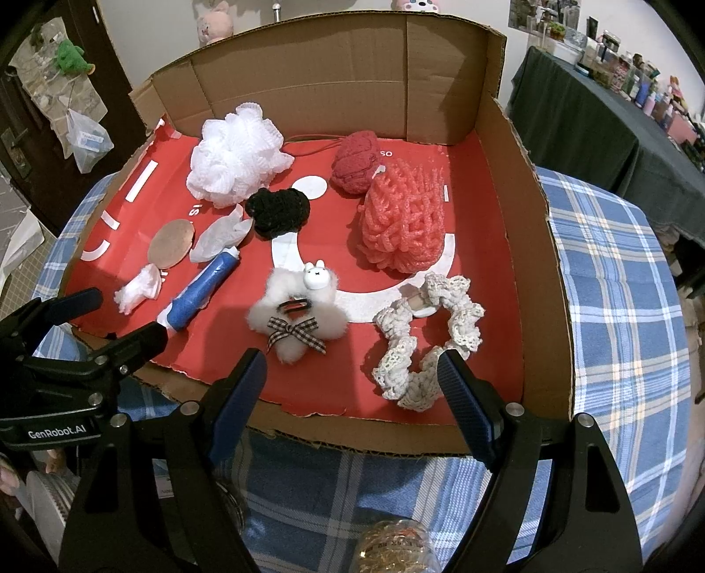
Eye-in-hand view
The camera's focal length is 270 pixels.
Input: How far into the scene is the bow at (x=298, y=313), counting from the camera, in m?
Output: 0.160m
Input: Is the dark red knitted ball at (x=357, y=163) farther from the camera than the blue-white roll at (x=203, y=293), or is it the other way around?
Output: the dark red knitted ball
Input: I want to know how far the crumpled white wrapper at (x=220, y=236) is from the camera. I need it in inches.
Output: 7.2in
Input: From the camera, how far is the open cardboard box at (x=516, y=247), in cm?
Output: 13.5cm
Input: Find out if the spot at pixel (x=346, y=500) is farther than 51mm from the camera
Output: yes
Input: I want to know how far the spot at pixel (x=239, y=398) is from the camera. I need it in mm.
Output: 80mm
